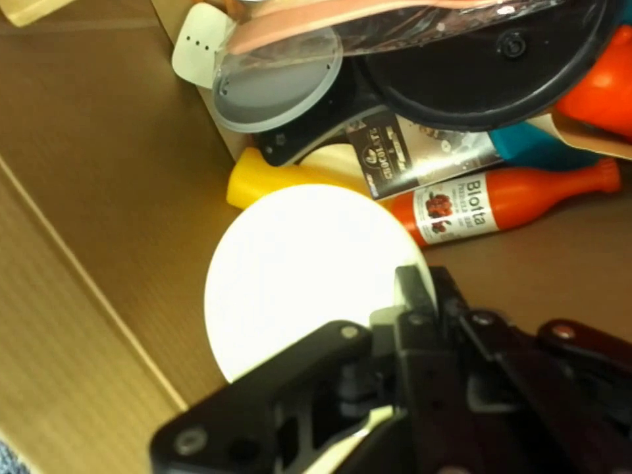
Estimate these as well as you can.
| the red bottle near <505, 197> depth estimate | 0.230 m |
| the black pan near <486, 59> camera distance | 0.207 m |
| depth of the surface at <382, 41> | 0.223 m |
| the surface at <261, 242> depth value | 0.183 m |
